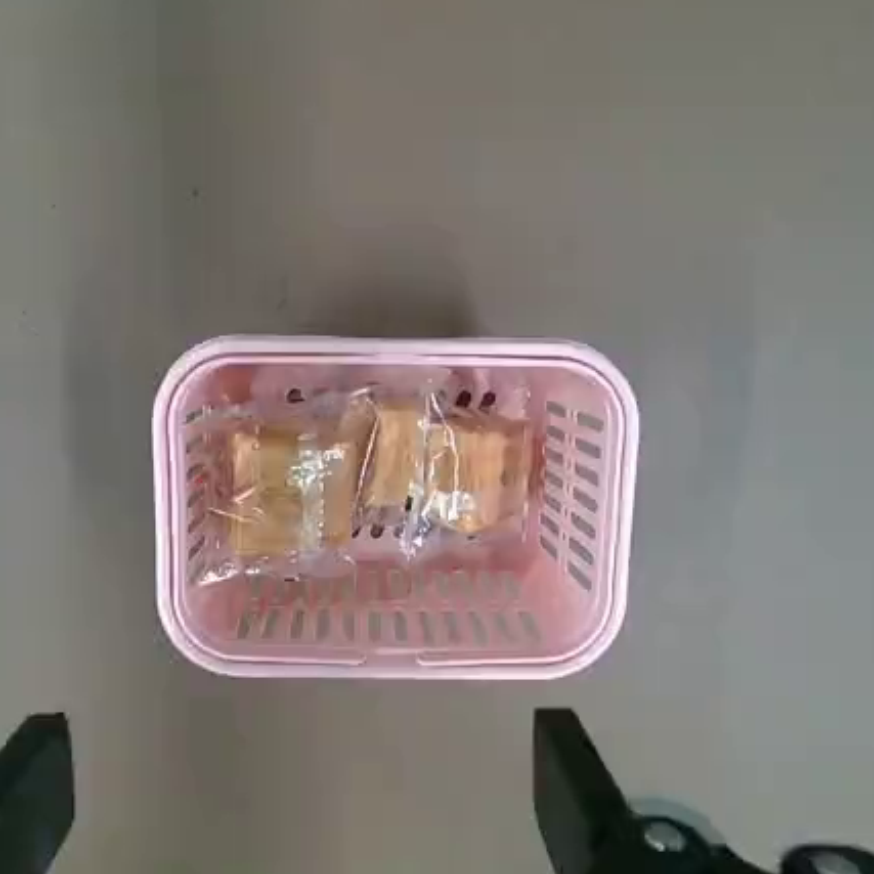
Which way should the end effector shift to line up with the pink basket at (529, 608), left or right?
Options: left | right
right

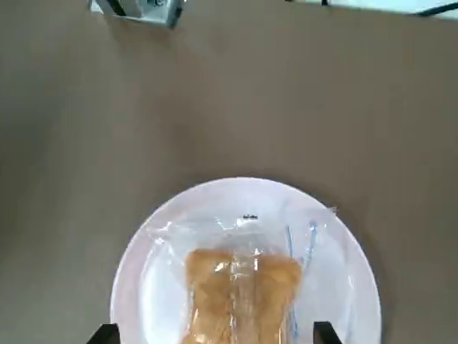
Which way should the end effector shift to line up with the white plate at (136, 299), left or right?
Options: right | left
left

